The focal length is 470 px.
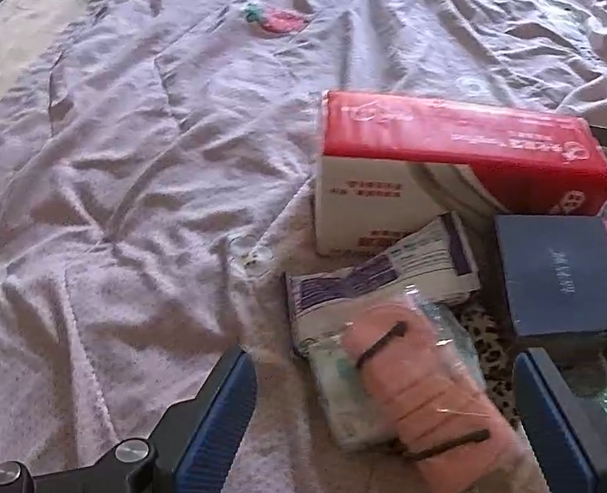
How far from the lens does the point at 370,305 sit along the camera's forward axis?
0.235 m

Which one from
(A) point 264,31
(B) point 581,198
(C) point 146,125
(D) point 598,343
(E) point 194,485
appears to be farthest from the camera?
(A) point 264,31

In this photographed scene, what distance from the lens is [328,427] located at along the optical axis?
0.223m

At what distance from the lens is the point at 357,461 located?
21.4 centimetres

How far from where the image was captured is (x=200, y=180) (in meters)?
0.318

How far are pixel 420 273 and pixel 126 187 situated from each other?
21.1 centimetres

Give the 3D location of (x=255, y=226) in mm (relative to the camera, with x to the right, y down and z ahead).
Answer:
(-30, -12, 295)

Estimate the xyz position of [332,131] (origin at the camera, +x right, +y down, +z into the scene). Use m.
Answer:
(0.015, -0.062, 0.247)

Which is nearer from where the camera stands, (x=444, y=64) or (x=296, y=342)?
(x=296, y=342)

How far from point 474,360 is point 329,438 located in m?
0.082

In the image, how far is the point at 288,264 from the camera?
0.928 feet

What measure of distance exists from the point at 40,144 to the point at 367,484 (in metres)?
0.332

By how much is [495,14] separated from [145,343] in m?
0.540

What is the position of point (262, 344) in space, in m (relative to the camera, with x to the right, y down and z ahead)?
(-0.023, 0.053, 0.250)

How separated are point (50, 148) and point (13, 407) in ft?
0.647

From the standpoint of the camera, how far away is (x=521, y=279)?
0.222 metres

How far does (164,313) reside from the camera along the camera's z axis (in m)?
0.254

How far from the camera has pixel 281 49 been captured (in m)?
0.434

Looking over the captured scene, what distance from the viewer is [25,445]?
20.9 centimetres

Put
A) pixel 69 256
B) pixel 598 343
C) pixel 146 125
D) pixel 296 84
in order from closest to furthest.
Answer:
pixel 598 343
pixel 69 256
pixel 146 125
pixel 296 84

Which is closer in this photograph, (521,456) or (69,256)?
(521,456)

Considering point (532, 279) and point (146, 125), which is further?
point (146, 125)

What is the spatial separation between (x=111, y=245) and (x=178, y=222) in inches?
1.93
